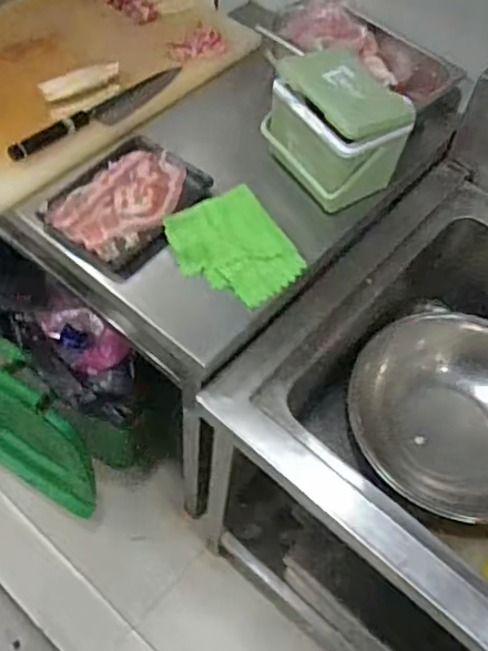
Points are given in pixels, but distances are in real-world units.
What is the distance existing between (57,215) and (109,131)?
182 millimetres

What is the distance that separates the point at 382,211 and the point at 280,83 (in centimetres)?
30.5

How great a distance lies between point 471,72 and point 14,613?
1.373 m

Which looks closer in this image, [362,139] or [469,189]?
[362,139]

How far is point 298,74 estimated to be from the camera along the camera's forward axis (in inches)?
34.66

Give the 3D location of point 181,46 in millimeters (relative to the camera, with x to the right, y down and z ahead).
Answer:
(-108, -480, 1112)

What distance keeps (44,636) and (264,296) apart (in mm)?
955

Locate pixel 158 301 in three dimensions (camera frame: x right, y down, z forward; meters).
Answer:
(-0.117, -0.033, 0.879)

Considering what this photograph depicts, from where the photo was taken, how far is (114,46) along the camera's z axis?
118.3cm

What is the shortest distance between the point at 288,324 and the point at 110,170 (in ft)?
1.192

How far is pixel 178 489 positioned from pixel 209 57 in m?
0.913

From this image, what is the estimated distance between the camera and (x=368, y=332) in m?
1.085

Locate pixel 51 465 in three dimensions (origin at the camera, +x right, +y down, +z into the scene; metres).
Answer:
(-0.421, 0.306, 1.401)

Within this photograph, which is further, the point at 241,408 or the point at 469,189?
the point at 469,189

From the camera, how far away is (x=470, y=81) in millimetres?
1040

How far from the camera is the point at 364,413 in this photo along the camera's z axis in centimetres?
107.5

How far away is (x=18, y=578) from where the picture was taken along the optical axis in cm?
139.9

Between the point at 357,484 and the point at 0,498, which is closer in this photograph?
the point at 357,484

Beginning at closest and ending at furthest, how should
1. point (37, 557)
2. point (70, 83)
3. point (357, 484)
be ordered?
1. point (357, 484)
2. point (70, 83)
3. point (37, 557)

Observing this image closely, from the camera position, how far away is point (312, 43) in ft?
3.386

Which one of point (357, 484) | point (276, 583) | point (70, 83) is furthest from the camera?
point (276, 583)

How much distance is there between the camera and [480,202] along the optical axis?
3.673 feet
